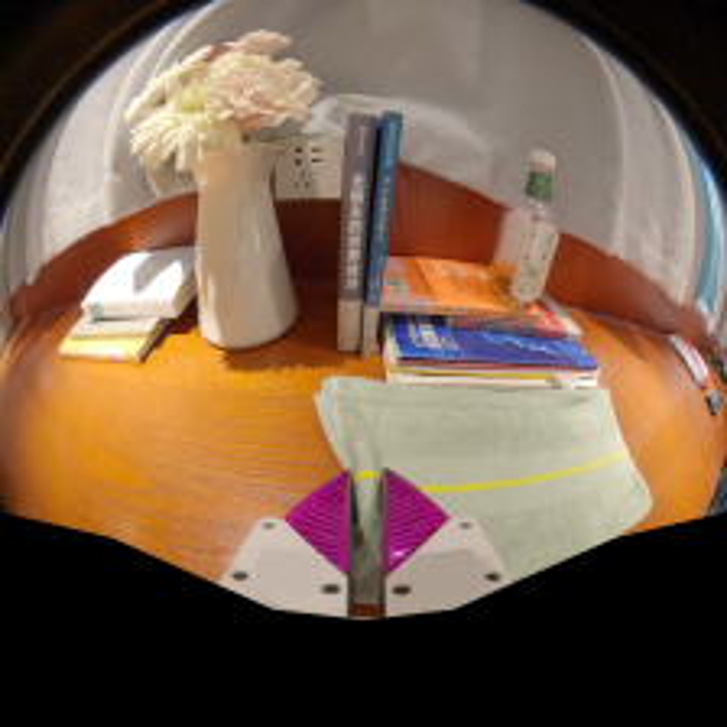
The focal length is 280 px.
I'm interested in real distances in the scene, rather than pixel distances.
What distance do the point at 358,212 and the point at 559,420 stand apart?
27.8 centimetres

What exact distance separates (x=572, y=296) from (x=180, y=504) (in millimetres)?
678

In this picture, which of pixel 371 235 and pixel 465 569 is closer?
pixel 465 569

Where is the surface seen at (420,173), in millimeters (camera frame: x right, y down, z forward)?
(78, -263, 326)

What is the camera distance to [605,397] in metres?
0.248

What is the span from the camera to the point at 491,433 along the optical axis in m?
0.230

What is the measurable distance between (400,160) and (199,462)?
0.412 meters

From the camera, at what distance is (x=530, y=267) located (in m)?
0.261

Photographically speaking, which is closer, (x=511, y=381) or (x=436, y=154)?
(x=511, y=381)

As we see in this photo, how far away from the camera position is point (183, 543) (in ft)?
0.462

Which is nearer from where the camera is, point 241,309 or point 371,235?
point 371,235

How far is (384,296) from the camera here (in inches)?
11.95

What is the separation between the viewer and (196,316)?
1.166ft

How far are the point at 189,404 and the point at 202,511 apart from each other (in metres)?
0.116

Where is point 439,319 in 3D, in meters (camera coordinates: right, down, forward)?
(0.090, -0.051, 0.327)

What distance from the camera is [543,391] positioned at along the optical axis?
0.262 m

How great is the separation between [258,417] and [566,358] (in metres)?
0.359

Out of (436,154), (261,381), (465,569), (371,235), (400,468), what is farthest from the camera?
(436,154)

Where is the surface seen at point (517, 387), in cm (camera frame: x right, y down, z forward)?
(16.2, 2.7, 26.8)

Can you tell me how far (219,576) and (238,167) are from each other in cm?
33.1

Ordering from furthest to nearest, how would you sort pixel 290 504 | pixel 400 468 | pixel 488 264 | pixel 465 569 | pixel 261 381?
pixel 488 264
pixel 261 381
pixel 400 468
pixel 290 504
pixel 465 569

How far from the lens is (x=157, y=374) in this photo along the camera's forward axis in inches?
10.43

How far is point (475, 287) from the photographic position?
0.340m
